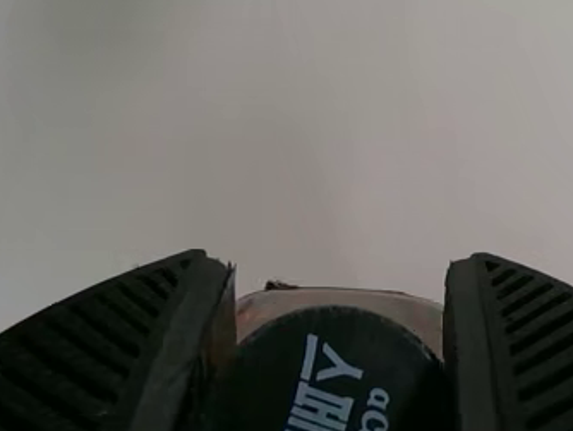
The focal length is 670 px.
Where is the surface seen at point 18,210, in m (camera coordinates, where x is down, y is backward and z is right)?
(-0.002, -0.306, -0.114)

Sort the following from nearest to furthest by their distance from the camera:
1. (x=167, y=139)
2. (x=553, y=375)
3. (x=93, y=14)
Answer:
(x=553, y=375), (x=167, y=139), (x=93, y=14)

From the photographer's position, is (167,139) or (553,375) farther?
(167,139)

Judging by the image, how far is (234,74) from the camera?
1.029 feet

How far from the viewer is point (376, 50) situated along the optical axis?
1.011 ft

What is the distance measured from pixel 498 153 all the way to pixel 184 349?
0.219 m

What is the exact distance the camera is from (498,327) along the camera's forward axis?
0.320ft

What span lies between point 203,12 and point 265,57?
4.0 centimetres

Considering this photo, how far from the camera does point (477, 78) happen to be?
11.70 inches

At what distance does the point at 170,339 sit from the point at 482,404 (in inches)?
1.81

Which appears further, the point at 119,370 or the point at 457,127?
the point at 457,127

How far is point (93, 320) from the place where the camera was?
0.106m

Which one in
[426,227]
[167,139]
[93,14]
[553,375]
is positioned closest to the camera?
[553,375]

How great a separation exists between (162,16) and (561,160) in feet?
0.650

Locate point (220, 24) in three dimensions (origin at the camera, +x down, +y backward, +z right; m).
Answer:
(-0.090, -0.324, -0.030)

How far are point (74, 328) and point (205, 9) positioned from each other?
0.252 m

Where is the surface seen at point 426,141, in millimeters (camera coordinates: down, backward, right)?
(-33, -291, 62)

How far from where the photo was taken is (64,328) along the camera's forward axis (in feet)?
0.340

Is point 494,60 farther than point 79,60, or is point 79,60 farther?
point 79,60

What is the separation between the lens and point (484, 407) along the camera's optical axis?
82mm

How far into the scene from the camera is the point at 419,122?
11.57 inches

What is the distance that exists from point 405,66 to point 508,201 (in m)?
0.079

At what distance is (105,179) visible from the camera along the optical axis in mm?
305
